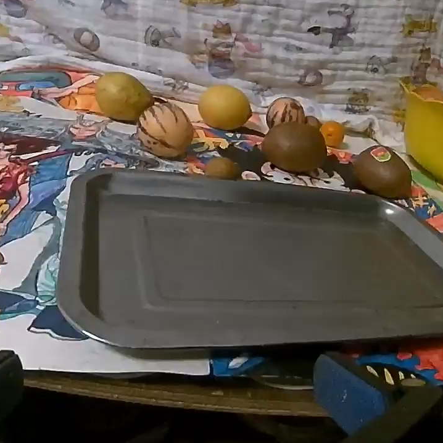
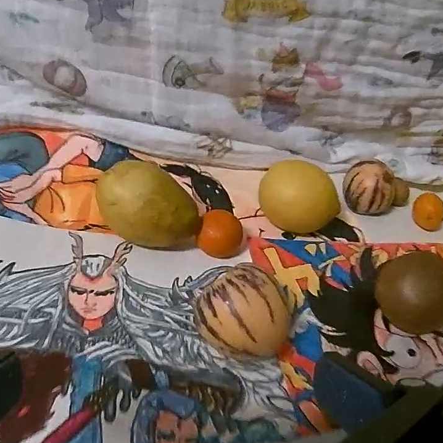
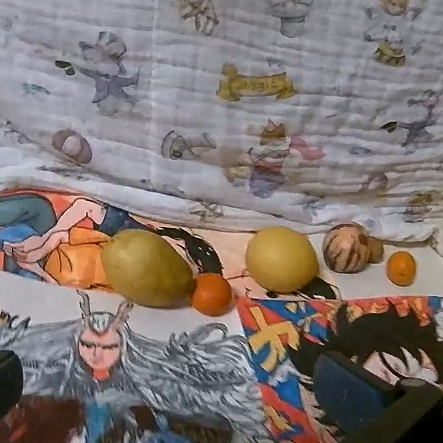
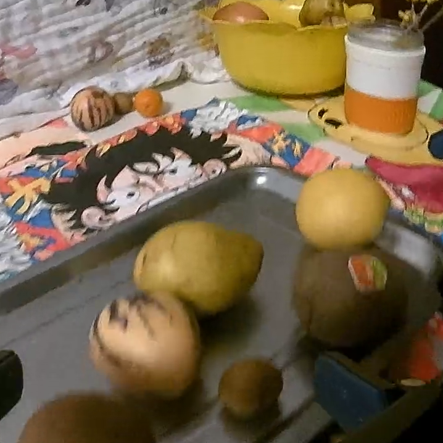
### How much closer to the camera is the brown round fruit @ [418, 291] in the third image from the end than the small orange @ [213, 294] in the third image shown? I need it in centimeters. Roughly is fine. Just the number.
8

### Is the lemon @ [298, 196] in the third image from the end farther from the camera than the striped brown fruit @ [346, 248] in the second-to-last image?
no

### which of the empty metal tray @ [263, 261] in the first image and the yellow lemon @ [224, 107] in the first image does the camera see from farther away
yellow lemon

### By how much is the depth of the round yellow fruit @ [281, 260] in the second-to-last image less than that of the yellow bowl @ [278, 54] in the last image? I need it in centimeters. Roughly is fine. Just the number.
8

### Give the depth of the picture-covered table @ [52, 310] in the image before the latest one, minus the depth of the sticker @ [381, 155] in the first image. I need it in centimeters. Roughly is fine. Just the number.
-10

